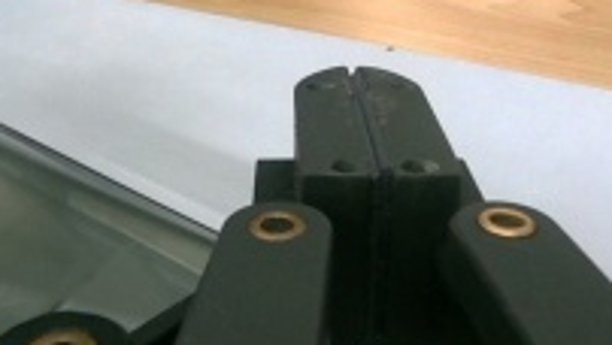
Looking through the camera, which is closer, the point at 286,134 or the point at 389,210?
the point at 389,210

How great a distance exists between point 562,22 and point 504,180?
0.135m

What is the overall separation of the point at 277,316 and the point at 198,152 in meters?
0.244

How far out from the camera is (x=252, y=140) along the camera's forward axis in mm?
297

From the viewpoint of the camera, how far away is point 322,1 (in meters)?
0.409

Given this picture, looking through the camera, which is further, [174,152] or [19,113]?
[19,113]

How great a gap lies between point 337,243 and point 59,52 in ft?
1.175

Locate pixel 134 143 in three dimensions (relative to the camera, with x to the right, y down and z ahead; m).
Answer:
(-0.082, -0.014, 0.314)

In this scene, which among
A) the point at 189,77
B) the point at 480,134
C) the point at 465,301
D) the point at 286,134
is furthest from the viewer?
the point at 189,77

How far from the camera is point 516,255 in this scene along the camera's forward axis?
0.069m

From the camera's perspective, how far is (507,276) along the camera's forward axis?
0.065 m

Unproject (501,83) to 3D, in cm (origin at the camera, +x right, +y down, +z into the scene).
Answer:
(8.5, -3.9, 28.4)

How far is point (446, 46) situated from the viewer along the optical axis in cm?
34.8

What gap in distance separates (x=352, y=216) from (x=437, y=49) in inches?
11.07

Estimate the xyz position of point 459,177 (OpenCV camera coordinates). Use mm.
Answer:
(19, 0, 82)

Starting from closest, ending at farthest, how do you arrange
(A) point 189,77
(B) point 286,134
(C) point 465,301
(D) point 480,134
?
(C) point 465,301 → (D) point 480,134 → (B) point 286,134 → (A) point 189,77

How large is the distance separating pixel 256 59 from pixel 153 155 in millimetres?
77

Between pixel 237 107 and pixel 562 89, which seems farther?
pixel 237 107

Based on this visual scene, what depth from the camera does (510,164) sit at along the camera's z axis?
25.1 cm

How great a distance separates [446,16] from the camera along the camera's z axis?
0.367m

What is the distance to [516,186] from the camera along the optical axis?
0.243 m

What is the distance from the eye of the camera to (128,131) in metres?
0.324
